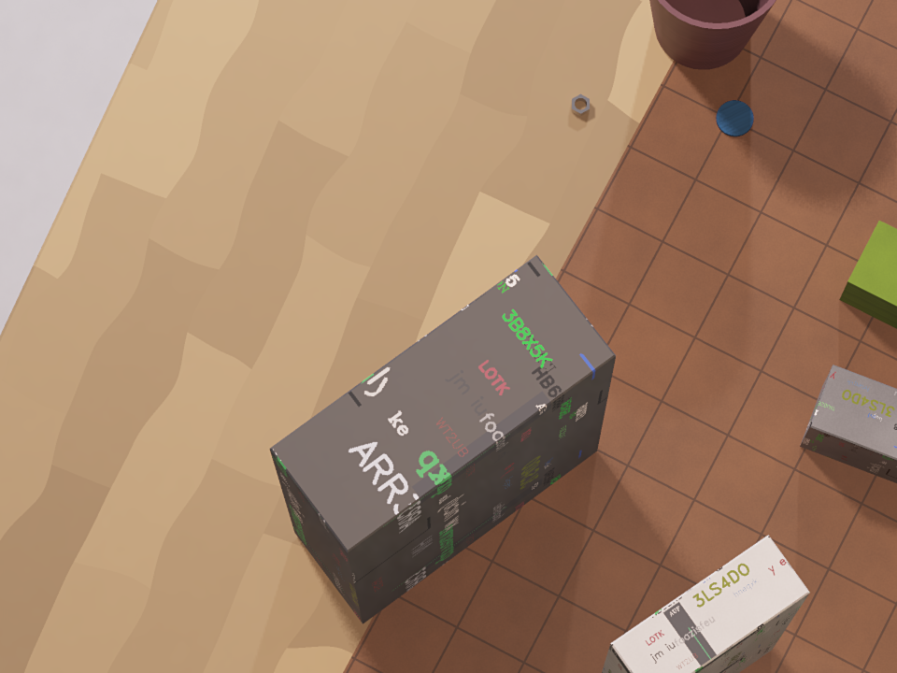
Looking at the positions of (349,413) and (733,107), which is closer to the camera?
(349,413)

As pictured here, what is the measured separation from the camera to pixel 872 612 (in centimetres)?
156.5

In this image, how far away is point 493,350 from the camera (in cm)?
138.5

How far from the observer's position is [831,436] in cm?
154.1

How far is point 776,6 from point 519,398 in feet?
1.20

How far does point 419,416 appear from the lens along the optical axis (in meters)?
1.38

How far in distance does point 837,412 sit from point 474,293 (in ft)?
0.67

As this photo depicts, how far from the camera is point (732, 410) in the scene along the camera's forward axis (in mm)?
1591

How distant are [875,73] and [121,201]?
410 mm

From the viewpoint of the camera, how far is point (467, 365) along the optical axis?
138.3 centimetres

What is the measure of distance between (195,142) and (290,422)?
16.2 cm

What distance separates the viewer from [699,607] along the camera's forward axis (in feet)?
4.54

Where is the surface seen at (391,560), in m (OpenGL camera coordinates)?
(-0.027, -0.107, -1.457)

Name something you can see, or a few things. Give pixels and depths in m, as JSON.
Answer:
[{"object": "nut", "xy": [585, 101], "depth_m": 1.632}]

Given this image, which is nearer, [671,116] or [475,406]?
[475,406]

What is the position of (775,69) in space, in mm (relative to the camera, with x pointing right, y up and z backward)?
(176, 143, -1637)

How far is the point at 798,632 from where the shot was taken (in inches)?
61.52
